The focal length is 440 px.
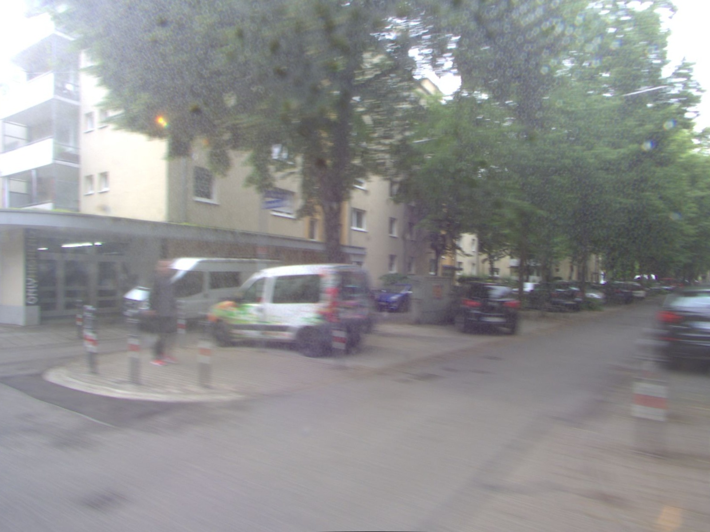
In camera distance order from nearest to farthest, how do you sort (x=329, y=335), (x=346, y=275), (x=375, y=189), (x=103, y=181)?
(x=329, y=335)
(x=346, y=275)
(x=103, y=181)
(x=375, y=189)

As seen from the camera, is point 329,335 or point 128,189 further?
point 128,189

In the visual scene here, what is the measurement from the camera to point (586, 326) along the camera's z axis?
15161 mm

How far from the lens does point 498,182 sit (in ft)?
49.8

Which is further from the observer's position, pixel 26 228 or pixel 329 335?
pixel 26 228

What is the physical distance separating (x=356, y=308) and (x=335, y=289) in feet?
2.08

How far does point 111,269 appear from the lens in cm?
2258

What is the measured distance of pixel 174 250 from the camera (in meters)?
17.7

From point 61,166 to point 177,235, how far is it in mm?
8171

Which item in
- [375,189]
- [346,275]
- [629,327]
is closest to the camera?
[346,275]

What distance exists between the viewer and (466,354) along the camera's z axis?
9.00m

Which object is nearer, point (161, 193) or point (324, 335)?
point (324, 335)

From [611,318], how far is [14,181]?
94.9 feet

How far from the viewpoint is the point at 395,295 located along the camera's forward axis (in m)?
22.9

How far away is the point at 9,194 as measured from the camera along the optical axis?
2253cm

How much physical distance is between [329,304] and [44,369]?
15.8 ft

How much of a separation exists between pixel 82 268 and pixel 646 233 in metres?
35.1

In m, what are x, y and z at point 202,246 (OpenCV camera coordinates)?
(-6.48, -0.78, 18.87)

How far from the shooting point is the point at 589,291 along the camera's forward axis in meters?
26.1

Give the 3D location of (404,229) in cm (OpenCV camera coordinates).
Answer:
(408, -284, 3524)

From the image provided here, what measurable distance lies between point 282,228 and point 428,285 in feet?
34.2

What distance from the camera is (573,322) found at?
1612 centimetres

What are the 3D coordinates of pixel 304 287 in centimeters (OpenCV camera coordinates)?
(-112, 46, 972)
